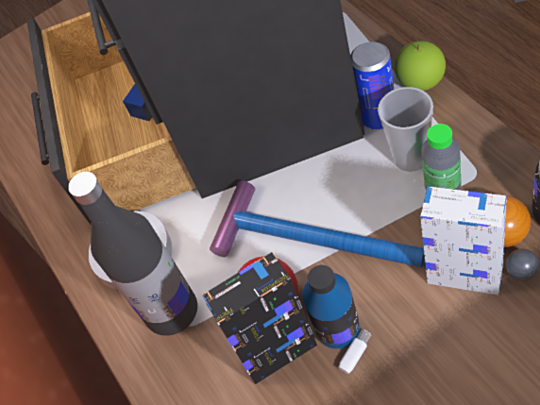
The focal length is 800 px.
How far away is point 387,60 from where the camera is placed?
1.059 meters

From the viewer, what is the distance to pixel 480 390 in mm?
931

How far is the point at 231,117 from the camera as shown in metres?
1.046

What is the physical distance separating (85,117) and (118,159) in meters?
0.248

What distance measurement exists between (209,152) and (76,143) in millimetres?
219

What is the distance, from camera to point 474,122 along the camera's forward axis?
3.730 feet

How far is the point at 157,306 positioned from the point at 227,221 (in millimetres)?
174

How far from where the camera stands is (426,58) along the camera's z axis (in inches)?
44.68

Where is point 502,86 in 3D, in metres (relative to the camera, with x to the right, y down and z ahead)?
(0.603, -0.301, 2.088)

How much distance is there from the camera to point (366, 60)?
3.483 feet

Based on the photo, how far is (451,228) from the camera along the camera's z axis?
88.9 centimetres

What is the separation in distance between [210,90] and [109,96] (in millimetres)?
360

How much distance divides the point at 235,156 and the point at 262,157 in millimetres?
42

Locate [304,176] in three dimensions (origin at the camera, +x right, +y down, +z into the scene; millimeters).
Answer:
(49, -38, 1147)

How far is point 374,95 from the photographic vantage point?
1.097 meters

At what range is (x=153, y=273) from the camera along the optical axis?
0.934 m

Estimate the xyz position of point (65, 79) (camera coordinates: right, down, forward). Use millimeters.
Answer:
(-325, -195, 1259)
